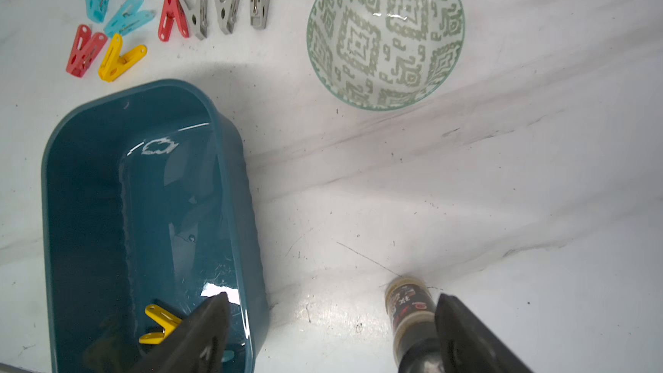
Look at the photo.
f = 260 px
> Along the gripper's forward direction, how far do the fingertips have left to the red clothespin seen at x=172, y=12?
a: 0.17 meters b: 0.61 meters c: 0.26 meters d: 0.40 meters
c
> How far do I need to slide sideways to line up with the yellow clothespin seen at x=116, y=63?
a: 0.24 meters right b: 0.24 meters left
b
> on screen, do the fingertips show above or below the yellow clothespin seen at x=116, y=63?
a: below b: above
a
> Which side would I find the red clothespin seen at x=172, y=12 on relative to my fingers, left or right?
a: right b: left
b
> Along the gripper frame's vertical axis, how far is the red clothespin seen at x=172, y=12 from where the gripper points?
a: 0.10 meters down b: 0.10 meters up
b
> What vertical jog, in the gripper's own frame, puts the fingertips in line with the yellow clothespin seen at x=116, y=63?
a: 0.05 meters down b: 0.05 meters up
b
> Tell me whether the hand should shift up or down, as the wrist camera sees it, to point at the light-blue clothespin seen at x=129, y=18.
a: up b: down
a
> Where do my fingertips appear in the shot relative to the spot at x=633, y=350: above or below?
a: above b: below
a
